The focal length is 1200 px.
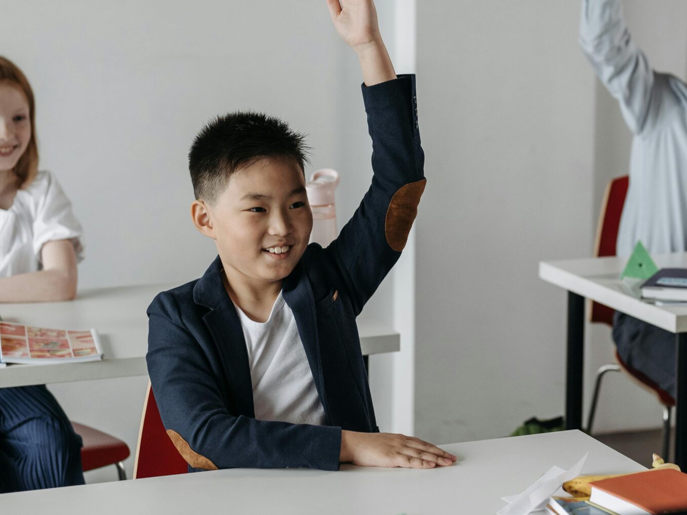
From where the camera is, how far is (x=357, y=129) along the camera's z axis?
3849mm

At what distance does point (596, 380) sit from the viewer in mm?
3473

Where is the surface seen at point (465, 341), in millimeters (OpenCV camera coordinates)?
(387, 265, 3806)

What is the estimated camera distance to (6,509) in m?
1.50

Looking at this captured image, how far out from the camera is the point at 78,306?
269 cm

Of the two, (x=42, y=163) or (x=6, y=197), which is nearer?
(x=6, y=197)

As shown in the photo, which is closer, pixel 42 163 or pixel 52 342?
pixel 52 342

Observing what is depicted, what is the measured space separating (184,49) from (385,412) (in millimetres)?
1344

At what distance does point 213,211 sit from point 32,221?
1105mm

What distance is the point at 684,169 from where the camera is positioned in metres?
3.14

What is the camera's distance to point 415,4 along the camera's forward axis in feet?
11.7

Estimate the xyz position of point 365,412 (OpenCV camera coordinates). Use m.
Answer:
(0.03, 0.24, 1.85)

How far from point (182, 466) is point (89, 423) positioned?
1.87m

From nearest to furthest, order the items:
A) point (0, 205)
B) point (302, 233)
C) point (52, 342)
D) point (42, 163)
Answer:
1. point (302, 233)
2. point (52, 342)
3. point (0, 205)
4. point (42, 163)

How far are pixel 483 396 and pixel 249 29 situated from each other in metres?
1.38

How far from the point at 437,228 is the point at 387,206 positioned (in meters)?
1.87

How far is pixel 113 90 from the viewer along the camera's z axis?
3.66 m

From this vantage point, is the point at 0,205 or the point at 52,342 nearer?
the point at 52,342

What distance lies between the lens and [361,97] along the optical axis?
3794 millimetres

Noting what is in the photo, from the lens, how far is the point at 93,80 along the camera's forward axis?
3631 mm

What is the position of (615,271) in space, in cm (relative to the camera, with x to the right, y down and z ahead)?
(66, 3, 292)

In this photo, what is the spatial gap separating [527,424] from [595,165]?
1.30 meters

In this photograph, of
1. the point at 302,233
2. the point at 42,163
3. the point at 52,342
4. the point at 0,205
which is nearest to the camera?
the point at 302,233
